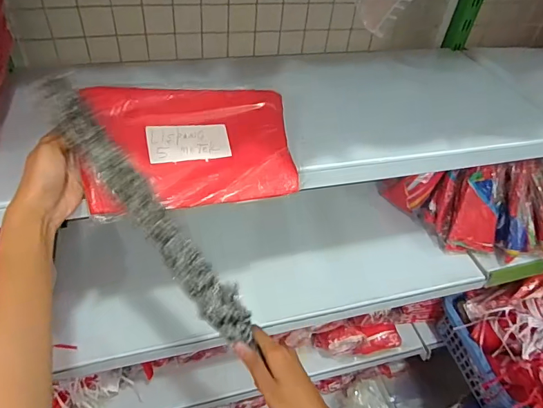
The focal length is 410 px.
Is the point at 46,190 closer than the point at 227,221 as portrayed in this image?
Yes

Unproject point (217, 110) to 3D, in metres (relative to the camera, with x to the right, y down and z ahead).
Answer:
(-0.070, -0.122, 0.532)

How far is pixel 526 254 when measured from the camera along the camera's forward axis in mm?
904

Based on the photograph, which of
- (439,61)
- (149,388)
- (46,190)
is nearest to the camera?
(46,190)

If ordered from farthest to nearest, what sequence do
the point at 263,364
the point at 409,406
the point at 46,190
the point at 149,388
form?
the point at 409,406 → the point at 149,388 → the point at 263,364 → the point at 46,190

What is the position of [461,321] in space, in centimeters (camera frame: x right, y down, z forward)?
(47.7, 29.3, 102.5)

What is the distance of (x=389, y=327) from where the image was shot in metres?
1.024

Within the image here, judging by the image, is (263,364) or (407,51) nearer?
(263,364)

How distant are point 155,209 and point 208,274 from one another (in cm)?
9.1

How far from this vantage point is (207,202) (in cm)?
48.9

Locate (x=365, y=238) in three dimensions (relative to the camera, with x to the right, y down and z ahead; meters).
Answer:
(0.221, 0.080, 0.960)

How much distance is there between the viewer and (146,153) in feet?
1.572

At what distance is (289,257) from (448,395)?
33.24 inches

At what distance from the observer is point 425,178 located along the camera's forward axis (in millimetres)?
911

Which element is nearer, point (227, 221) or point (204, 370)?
point (227, 221)

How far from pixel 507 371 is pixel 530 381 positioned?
8.8cm

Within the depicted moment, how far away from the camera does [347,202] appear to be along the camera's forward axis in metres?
0.949

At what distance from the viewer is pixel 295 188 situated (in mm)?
521

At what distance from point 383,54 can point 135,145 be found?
61.5cm

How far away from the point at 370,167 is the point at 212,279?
0.860 ft

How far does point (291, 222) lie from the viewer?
922 mm

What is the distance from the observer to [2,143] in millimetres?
519

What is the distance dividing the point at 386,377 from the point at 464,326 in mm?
462
